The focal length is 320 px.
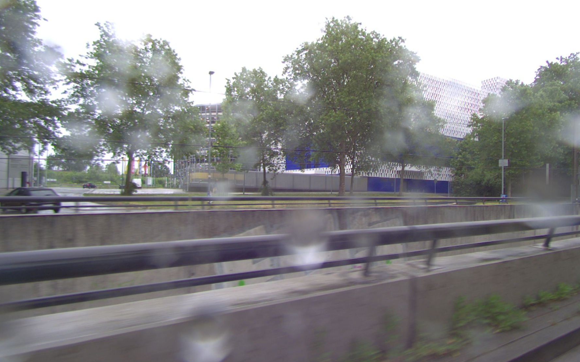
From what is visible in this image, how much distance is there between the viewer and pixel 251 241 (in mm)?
10391

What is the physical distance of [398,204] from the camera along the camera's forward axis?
1382cm

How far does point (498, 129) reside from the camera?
4339 cm

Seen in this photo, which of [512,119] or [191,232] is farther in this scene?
[512,119]

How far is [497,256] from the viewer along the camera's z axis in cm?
1790

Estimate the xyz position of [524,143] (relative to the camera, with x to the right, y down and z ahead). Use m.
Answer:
(31.14, -4.70, 42.45)

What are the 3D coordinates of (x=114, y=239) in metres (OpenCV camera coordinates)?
(-4.57, 1.47, 8.46)

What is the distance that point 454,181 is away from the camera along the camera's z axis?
61.8 metres

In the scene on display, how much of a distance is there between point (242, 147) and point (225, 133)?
6.95 m

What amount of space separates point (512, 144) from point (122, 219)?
46868 millimetres

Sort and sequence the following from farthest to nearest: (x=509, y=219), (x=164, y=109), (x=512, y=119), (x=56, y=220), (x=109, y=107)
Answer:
1. (x=512, y=119)
2. (x=164, y=109)
3. (x=109, y=107)
4. (x=509, y=219)
5. (x=56, y=220)

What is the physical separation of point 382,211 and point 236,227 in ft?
21.0

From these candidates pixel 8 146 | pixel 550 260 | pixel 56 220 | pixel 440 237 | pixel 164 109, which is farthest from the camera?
pixel 8 146

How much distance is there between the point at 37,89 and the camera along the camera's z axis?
33.9 m

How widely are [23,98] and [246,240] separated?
3559 centimetres

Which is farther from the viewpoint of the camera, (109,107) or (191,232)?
(109,107)

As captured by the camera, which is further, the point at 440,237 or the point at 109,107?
the point at 109,107

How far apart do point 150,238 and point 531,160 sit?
48.0 m

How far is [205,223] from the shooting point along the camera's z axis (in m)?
9.67

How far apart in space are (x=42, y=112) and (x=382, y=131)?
1336 inches

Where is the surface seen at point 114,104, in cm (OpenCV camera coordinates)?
(-1534, -649, 2867)

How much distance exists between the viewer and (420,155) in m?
56.2

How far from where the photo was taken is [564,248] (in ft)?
13.7
